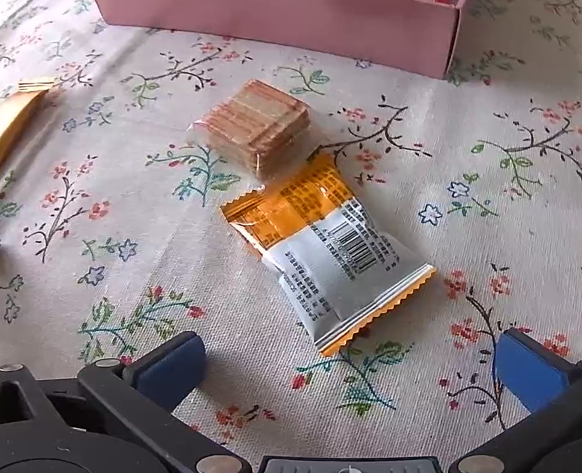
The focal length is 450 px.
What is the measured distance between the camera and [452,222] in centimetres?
16.6

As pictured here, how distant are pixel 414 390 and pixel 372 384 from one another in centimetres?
1.4

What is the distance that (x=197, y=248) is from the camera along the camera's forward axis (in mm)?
174

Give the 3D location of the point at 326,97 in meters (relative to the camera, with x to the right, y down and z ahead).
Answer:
(0.016, -0.068, 0.212)

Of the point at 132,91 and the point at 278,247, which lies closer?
the point at 278,247

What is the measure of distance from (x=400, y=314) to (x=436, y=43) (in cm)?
13.6

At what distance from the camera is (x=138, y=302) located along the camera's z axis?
0.541ft

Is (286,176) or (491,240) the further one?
(286,176)

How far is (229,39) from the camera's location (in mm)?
250

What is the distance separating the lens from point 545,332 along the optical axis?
13.6 cm

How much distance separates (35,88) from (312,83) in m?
0.18

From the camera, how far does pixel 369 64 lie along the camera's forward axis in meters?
0.22

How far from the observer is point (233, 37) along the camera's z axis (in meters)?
0.25

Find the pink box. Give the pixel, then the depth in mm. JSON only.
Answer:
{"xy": [278, 13], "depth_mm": 222}

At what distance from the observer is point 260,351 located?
14.9 cm

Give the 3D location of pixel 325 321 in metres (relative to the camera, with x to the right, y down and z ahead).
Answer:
(0.011, 0.028, 0.146)

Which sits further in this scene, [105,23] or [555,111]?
[105,23]

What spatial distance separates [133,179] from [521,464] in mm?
190
